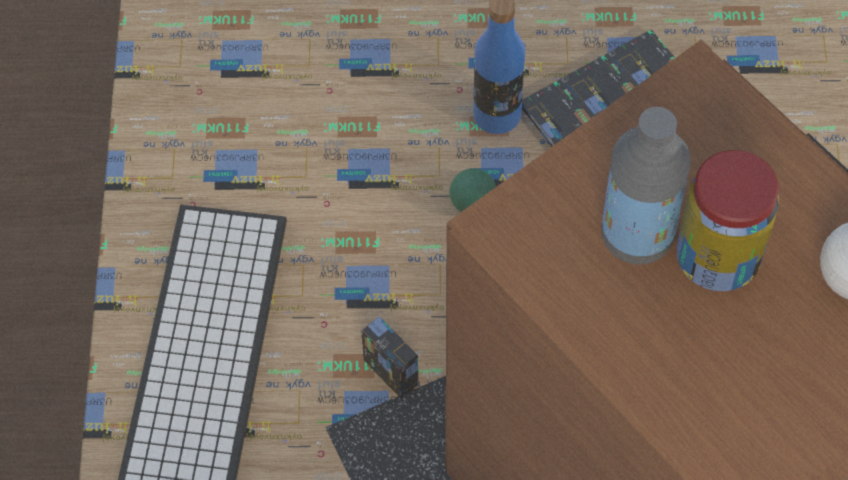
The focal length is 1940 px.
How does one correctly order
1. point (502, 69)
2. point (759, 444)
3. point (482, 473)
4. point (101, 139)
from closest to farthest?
1. point (759, 444)
2. point (482, 473)
3. point (502, 69)
4. point (101, 139)

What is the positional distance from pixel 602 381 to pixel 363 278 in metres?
0.722

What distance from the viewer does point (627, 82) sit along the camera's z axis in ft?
7.931

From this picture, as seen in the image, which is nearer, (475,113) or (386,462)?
(386,462)

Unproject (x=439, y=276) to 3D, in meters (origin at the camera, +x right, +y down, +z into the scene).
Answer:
(0.018, 0.043, 2.304)

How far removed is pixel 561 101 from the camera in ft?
7.889

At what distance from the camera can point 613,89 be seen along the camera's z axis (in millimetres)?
2413

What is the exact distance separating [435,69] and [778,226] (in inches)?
32.92

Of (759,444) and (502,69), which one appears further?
(502,69)

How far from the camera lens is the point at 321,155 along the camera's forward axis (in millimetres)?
2386

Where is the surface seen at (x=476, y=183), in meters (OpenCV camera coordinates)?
(0.062, -0.067, 2.300)

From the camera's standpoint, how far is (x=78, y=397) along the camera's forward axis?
324.7cm

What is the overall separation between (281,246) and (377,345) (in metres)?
0.219

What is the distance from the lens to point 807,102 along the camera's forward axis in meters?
2.418

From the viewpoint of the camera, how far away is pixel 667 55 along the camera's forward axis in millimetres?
2436

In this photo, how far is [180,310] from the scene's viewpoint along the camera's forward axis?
2266 millimetres

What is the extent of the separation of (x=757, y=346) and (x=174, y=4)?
1.123 metres

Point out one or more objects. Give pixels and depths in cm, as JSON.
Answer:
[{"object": "bottle", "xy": [645, 189], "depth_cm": 156.4}, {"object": "jar", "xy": [728, 220], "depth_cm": 155.5}]
